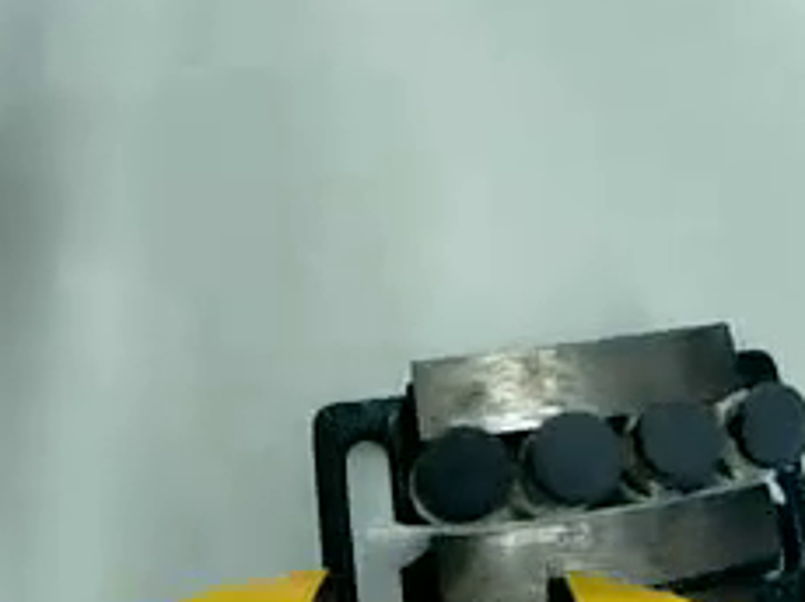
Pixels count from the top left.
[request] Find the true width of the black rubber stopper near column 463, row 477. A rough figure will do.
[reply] ~20 mm.
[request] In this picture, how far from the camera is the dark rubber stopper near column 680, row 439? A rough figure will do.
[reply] ~138 mm.
